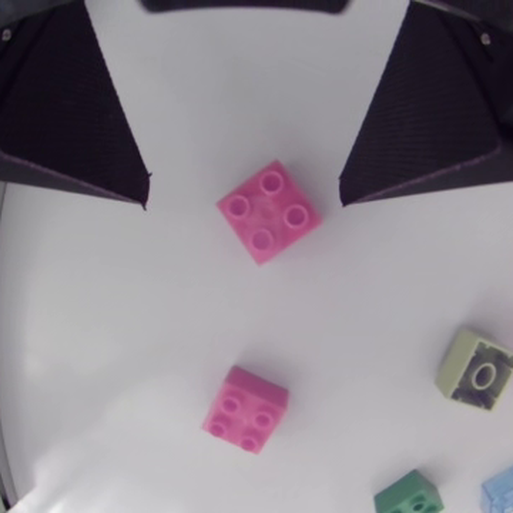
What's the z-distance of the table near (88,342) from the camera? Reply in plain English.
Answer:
The distance from the camera to the table near (88,342) is 17.3 centimeters.
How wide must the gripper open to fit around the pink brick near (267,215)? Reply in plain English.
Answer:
The pink brick near (267,215) is roughly 3.1 centimeters across.
